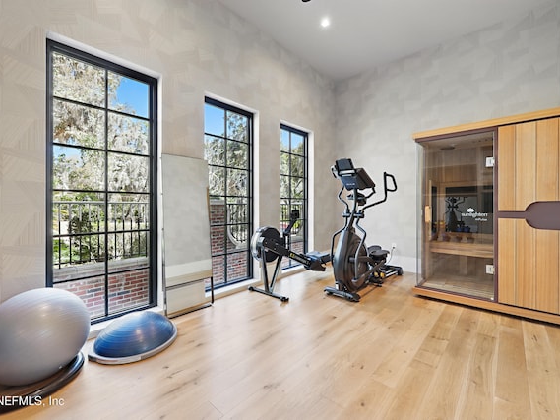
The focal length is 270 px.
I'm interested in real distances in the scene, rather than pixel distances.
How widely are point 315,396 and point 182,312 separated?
1759mm

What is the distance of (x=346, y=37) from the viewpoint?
14.1 ft

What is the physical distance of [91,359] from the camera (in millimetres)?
2010

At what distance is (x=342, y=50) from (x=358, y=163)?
2.03 m

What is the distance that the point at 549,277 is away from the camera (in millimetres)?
2740

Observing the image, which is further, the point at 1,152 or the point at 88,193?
the point at 88,193

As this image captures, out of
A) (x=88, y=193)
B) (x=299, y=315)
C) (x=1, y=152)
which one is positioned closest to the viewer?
(x=1, y=152)

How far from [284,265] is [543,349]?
323cm

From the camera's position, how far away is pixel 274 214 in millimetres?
4222

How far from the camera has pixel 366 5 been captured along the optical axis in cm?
360

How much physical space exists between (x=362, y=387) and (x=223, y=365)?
974 mm

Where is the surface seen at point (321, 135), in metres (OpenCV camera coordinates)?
(0.81, -1.48, 5.35)

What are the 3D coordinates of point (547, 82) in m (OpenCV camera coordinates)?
(3.56, -1.70, 3.71)

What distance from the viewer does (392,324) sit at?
8.92 feet

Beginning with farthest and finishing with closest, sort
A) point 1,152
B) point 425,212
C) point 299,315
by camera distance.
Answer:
point 425,212, point 299,315, point 1,152

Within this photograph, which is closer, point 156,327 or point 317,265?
point 156,327

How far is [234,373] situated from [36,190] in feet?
6.76

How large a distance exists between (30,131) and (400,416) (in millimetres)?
3179

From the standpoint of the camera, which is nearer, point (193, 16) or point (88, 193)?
point (88, 193)

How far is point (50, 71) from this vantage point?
2.23m

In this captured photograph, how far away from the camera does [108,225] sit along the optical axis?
2558mm

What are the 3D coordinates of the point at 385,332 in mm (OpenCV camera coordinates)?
(969, 1137, 2523)

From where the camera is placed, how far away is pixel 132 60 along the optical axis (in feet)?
8.58
